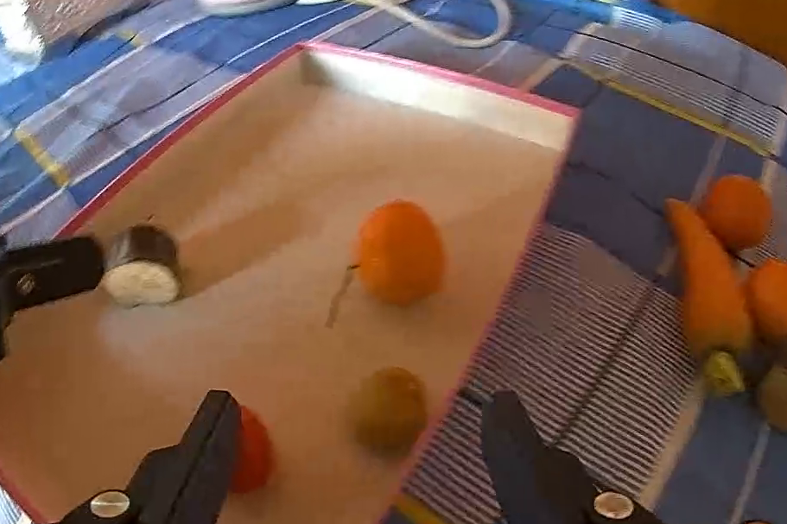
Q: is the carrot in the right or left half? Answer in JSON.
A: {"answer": "right"}
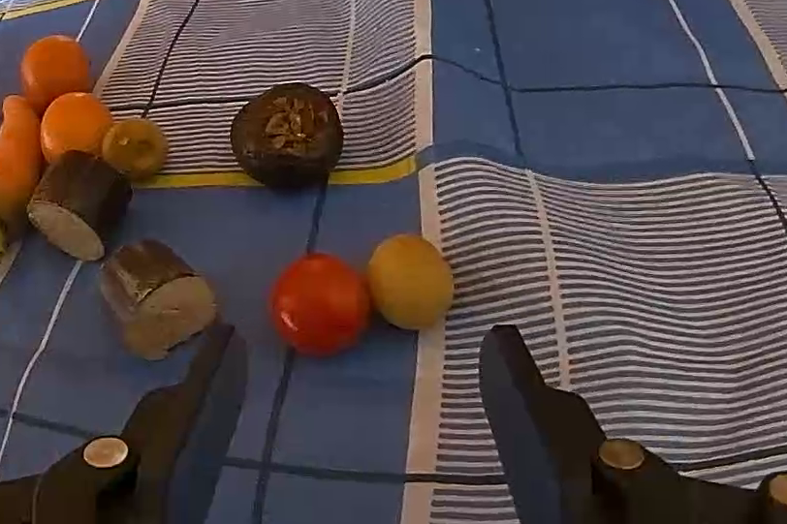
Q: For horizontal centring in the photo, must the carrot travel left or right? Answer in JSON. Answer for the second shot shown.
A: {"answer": "right"}
